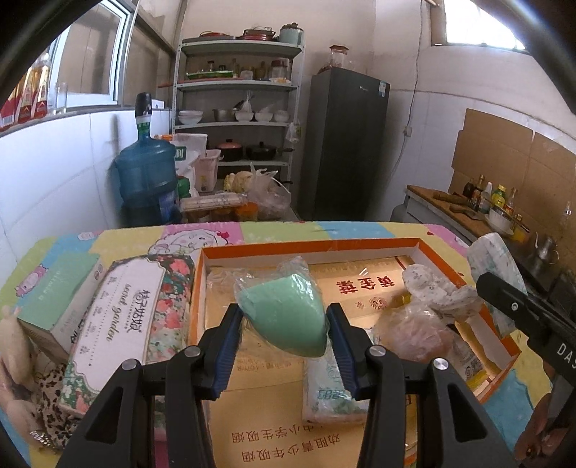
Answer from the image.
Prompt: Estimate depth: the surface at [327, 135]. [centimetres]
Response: 154.5 centimetres

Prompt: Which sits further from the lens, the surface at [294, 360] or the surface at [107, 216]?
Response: the surface at [107, 216]

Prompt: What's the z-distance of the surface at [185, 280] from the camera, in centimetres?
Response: 15.4 centimetres

